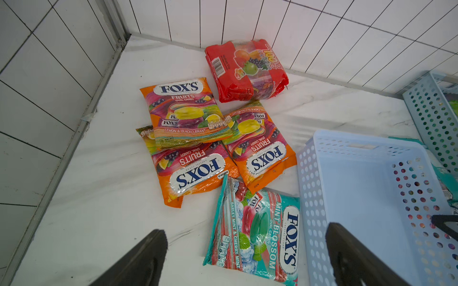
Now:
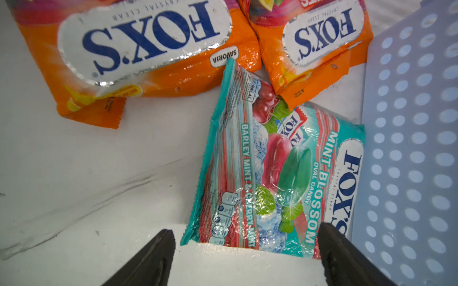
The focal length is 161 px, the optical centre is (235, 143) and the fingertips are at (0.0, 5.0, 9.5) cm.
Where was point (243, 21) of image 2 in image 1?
[230, 160]
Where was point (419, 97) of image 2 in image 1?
[317, 181]
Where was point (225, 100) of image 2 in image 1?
[223, 192]
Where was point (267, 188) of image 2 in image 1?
[244, 234]
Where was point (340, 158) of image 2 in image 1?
[285, 216]
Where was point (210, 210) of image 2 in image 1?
[217, 245]
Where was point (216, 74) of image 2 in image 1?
[220, 181]
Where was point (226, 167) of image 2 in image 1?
[224, 223]
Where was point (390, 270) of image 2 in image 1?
out of view
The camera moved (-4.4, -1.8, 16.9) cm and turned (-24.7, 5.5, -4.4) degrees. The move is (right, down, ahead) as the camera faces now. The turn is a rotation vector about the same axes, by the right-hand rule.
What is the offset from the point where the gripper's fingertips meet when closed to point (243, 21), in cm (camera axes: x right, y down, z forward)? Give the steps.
Same point in image 1: (230, 160)
Lens distortion: small, but non-square pixels can throw off triangulation
Estimated depth ~ 11.9 cm
Right of the camera ~ 0.6 cm
Down from the camera ~ -8.5 cm
From the fingertips = (right, down, depth) - fingertips = (0.6, -8.5, 11.9) - (0.0, 5.0, 9.5) = (0.6, -13.5, 2.4) cm
Would the fingertips close on that exact spot? no
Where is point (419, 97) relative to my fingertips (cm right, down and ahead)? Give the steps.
Same point in image 1: (317, 181)
Lens distortion: small
With the camera's turn undone = (317, 181) rotated by (24.7, -5.5, 4.4) degrees = (297, 116)
Parallax in x = 297 - 419 = -122 px
Pixels from centre = 297 - 235 = 62 px
Depth = (focal length * move right - pixels from centre * move ahead) / parallax = (161 * (-4.4) - 62 * 16.9) / (-122) = (-708.4 - 1047.8) / (-122) = -1756.2 / (-122) = 14.4 cm
Right of the camera ~ 16.5 cm
Down from the camera ~ -3.9 cm
From the fingertips = (right, down, depth) - fingertips = (16.5, -3.9, 14.4) - (0.0, 5.0, 9.5) = (16.5, -8.9, 4.9) cm
Would the fingertips close on that exact spot? no
